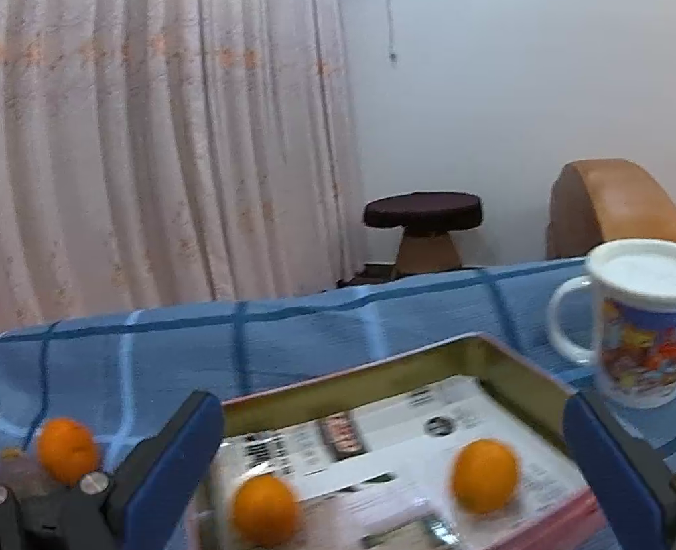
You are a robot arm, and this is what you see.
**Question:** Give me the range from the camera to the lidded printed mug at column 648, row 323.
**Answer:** 0.6 ft.

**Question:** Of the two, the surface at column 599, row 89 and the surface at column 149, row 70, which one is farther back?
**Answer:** The surface at column 599, row 89.

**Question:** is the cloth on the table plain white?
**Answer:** No, it's blue with a striped plaid pattern.

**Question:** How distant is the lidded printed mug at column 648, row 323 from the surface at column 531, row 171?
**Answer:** 7.4 ft.

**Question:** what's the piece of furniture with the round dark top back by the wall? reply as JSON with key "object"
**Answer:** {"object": "stool"}

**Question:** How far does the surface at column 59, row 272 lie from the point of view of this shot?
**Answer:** 3.3 ft.

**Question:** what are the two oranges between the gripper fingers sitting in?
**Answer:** They're in a shallow rectangular tray lined with printed paper.

